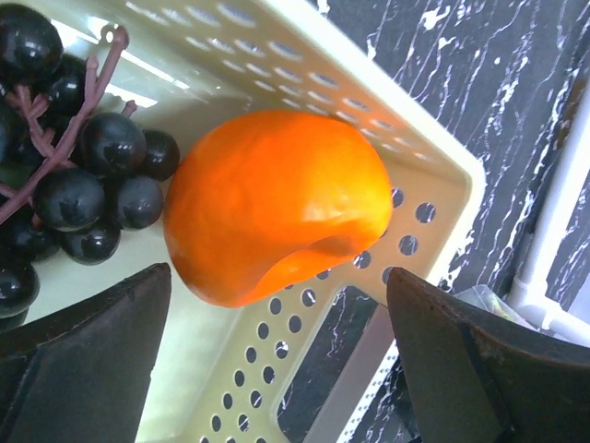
Question: distance from camera to the spot at pixel (x=59, y=88)?
(a) 0.108 m (b) 0.015 m (c) 0.029 m (d) 0.056 m
Answer: a

Question: distance from camera to the spot at pixel (x=207, y=195)?
(a) 0.026 m (b) 0.119 m (c) 0.055 m
Answer: b

Question: distance from camera to the spot at pixel (x=80, y=26)?
(a) 0.078 m (b) 0.050 m (c) 0.121 m
Answer: c

Question: distance from camera to the spot at pixel (x=418, y=258)?
(a) 0.024 m (b) 0.152 m (c) 0.082 m (d) 0.044 m
Answer: b

Question: distance from camera to the spot at pixel (x=137, y=69)?
(a) 0.136 m (b) 0.222 m (c) 0.361 m
Answer: a

